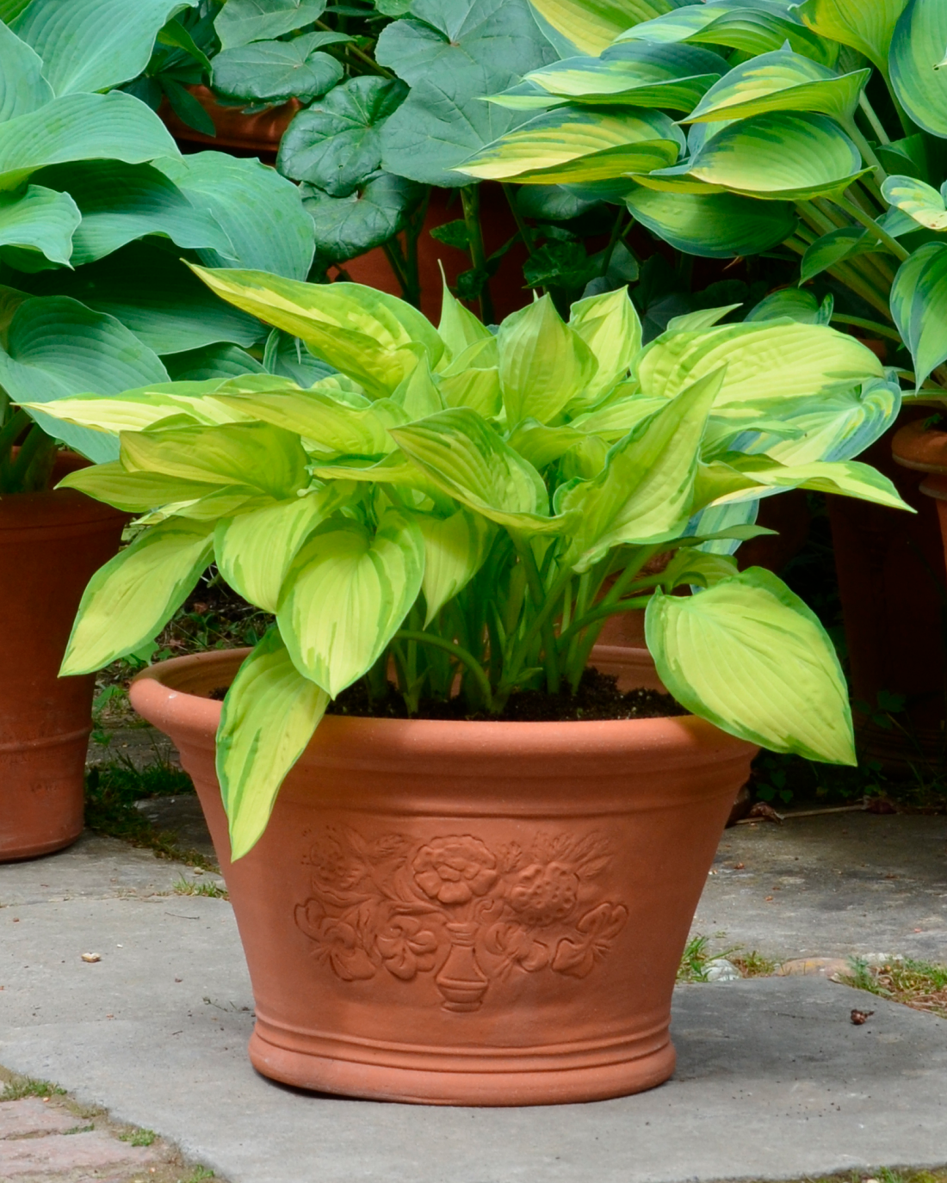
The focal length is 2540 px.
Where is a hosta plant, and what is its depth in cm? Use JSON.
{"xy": [485, 511], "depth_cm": 157.2}
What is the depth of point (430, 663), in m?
1.73
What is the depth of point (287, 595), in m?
1.61
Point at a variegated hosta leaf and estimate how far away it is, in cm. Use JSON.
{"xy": [337, 323], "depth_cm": 165.5}
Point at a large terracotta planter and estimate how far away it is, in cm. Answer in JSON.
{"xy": [467, 898], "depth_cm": 161.9}
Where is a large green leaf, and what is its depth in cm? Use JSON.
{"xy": [262, 737], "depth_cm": 159.3}
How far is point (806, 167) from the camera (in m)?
2.00
